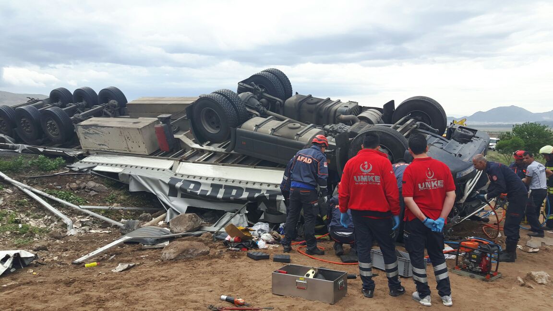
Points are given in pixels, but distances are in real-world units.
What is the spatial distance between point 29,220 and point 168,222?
7.14 ft

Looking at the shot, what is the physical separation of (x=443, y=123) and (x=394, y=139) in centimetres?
208

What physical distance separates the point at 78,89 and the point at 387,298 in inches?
440

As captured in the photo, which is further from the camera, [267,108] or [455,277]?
[267,108]

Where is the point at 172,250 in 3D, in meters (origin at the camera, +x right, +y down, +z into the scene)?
(-1.34, 1.22, 4.93)

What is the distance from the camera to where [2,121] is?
10867 millimetres

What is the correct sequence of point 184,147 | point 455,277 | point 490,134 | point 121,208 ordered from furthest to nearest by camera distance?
point 490,134, point 184,147, point 121,208, point 455,277

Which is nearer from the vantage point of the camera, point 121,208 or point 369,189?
point 369,189

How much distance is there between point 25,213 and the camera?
21.1 ft

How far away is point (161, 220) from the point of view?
23.0 feet

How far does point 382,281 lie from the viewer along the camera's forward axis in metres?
4.04

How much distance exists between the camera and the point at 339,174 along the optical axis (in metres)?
6.36

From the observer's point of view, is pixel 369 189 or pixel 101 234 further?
pixel 101 234

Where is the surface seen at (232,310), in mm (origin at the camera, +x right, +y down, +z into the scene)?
(-366, 1281, 3168)

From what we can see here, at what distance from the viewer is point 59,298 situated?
11.7ft

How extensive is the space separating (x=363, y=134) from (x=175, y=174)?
3680 millimetres

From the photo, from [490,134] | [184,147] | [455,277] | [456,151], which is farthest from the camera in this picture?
[490,134]

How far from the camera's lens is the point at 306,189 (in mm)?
4984

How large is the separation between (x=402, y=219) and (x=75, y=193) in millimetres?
6262

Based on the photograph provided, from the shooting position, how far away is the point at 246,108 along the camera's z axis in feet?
26.5

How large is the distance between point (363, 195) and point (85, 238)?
4527 mm

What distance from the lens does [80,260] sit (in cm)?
479

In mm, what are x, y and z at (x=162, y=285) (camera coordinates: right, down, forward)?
(-1160, 1321, 3908)
